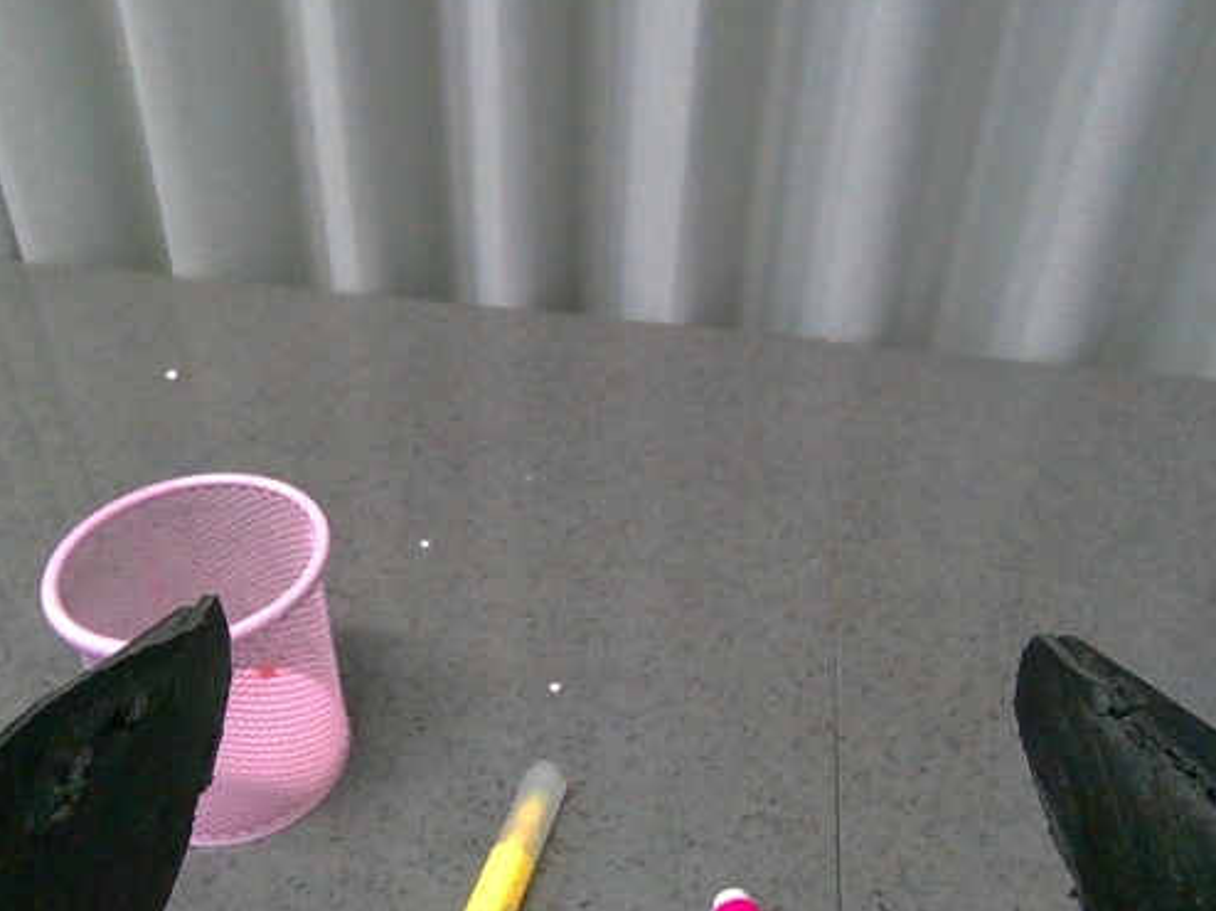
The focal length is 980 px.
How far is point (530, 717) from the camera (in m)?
0.38
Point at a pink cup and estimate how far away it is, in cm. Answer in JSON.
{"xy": [242, 537], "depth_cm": 35.1}
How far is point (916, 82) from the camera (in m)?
0.58
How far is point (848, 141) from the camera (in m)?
0.61
